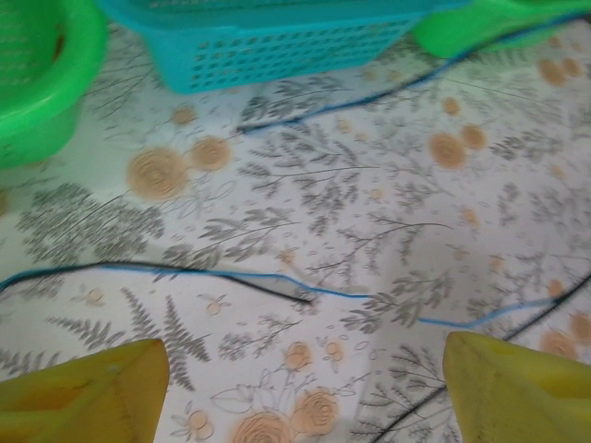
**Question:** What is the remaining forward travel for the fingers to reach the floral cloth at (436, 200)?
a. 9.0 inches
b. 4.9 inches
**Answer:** a

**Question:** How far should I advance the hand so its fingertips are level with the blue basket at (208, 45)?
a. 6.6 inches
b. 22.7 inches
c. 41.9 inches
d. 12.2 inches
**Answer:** a

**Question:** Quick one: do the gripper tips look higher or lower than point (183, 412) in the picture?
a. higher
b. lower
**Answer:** a

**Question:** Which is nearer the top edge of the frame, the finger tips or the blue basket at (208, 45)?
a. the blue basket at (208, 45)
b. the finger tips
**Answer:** a

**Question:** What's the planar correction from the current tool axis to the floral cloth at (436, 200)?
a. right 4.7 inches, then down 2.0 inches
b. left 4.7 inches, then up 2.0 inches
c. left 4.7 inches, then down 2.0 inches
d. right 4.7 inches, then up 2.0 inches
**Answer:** a

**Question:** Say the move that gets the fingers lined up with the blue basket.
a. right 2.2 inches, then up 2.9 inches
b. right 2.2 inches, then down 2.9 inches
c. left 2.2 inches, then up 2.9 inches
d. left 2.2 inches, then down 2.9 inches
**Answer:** c

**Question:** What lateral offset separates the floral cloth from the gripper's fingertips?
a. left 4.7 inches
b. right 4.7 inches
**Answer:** b

